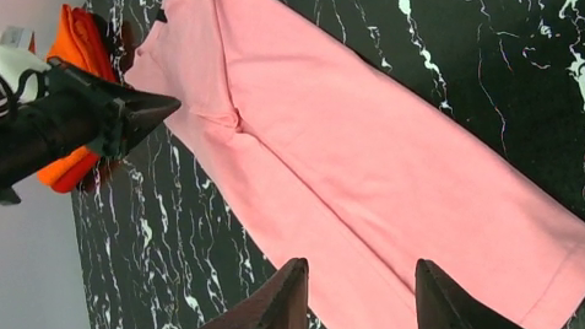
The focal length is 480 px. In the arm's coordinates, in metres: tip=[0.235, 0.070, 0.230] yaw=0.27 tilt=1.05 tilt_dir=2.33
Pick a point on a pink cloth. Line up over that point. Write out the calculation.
Pink cloth: at (342, 172)
Going straight down, the gripper lands at: (567, 236)
Offset right in the picture ≈ -0.195 m
Offset up in the picture ≈ 0.052 m
Picture right, in the arm's axes = (cos(yaw), sin(yaw)) = (cos(0.27), sin(0.27)) = (0.964, 0.267)
Picture up, in the arm's axes = (-sin(yaw), cos(yaw)) = (-0.267, 0.964)
Move = offset right · picture right + offset up · picture up = -0.195 · (0.964, 0.267) + 0.052 · (-0.267, 0.964) = (-0.202, -0.002) m
Target = tip + move = (0.235, 0.070) + (-0.202, -0.002) = (0.033, 0.068) m
Length of the move = √((-0.202)² + (-0.002)²) = 0.202 m
Lined up before moving (within 0.02 m)? 0.202 ≥ 0.02, so no
